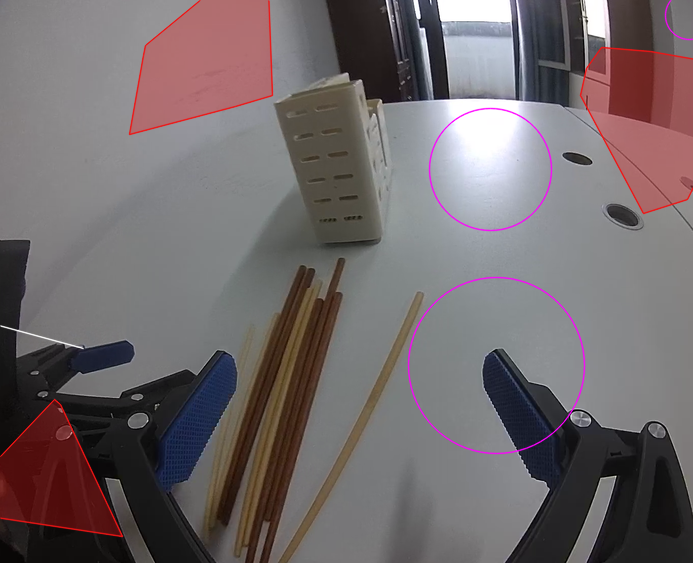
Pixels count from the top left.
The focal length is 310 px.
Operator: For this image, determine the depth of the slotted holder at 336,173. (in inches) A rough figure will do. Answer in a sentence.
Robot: In camera coordinates, the slotted holder at 336,173 has a depth of 10 in.
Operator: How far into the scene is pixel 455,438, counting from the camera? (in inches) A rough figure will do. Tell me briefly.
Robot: Looking through the camera, pixel 455,438 is about 6 in away.
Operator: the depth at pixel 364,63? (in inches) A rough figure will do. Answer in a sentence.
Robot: From where the picture was taken, pixel 364,63 is about 66 in away.
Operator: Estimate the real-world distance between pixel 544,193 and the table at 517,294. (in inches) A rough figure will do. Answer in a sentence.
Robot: The real-world distance between pixel 544,193 and the table at 517,294 is approximately 7 in.
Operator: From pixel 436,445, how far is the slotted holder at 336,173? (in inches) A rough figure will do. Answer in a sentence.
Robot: The distance from pixel 436,445 to the slotted holder at 336,173 is 8 in.
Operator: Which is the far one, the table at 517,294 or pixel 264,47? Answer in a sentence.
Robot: Between the table at 517,294 and pixel 264,47, the greater distance from the camera belongs to pixel 264,47.
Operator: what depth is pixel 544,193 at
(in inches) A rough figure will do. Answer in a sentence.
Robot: In this image, the depth of pixel 544,193 is roughly 12 in.
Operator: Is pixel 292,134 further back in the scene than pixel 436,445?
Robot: yes
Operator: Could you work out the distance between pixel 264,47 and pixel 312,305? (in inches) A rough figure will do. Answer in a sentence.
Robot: Pixel 312,305 lies at a distance from pixel 264,47 of about 51 in.
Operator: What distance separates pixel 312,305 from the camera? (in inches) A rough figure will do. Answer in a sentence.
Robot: The estimated depth of pixel 312,305 from the camera is 10 in.
